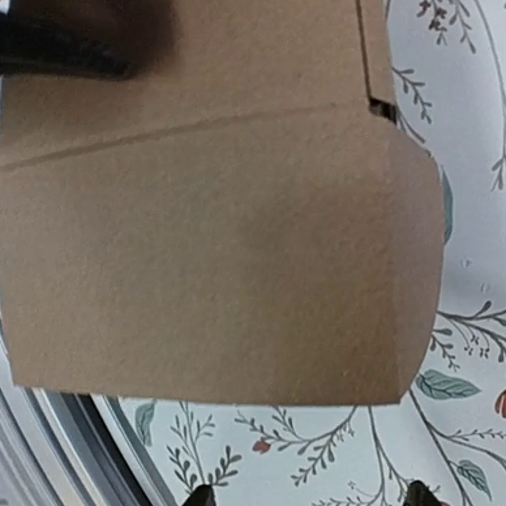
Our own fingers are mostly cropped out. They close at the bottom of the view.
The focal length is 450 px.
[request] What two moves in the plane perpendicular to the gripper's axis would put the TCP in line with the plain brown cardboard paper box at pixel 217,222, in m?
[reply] left 0.019 m; up 0.059 m
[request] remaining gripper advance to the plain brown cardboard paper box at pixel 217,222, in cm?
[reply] 2.5 cm
